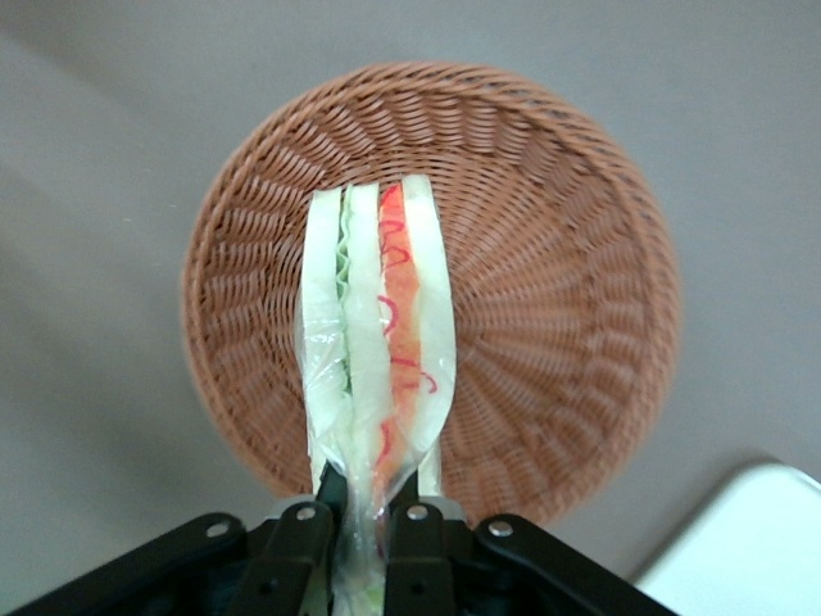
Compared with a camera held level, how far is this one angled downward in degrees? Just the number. 79
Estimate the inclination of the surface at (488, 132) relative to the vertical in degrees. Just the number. 28
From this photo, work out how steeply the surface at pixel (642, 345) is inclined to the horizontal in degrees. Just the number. 62
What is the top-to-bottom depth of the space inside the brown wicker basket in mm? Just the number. 45
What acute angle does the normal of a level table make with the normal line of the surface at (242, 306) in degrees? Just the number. 58
